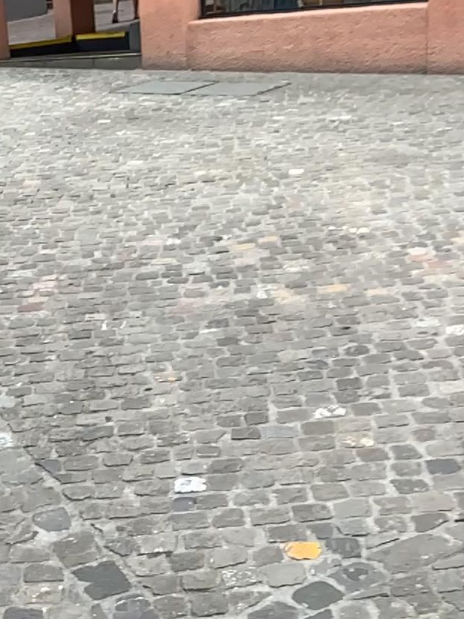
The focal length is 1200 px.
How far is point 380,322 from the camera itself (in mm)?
4452

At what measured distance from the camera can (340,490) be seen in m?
3.24

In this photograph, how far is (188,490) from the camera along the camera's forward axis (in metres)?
3.29

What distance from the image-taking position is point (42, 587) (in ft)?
9.36

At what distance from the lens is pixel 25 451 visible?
11.8ft

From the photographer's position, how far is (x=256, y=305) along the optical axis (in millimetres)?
4698
